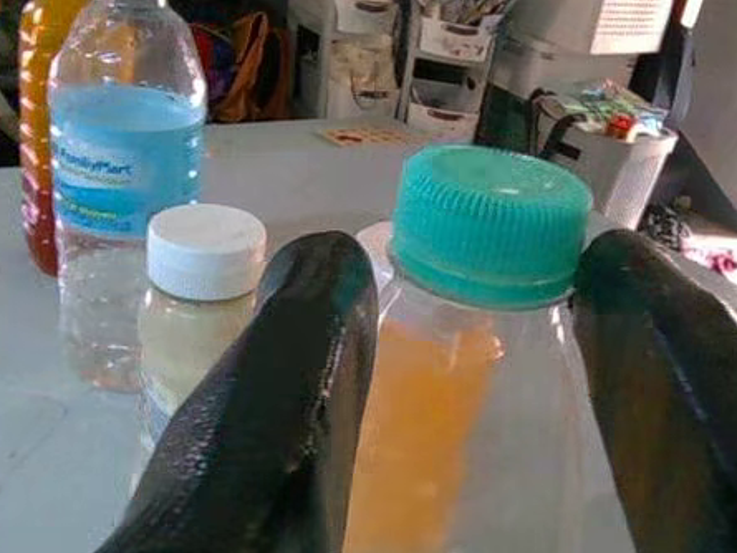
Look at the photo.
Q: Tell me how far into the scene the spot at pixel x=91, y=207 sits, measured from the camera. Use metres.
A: 0.307 metres from the camera.
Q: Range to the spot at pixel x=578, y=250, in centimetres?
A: It's 10.3 centimetres away.
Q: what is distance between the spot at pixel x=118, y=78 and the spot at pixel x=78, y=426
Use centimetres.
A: Close to 16.3 centimetres.
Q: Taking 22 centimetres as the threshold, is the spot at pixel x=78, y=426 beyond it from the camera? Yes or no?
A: Yes
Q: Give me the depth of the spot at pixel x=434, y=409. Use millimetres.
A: About 109 millimetres.
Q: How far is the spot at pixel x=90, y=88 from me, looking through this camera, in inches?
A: Estimated at 11.4 inches.
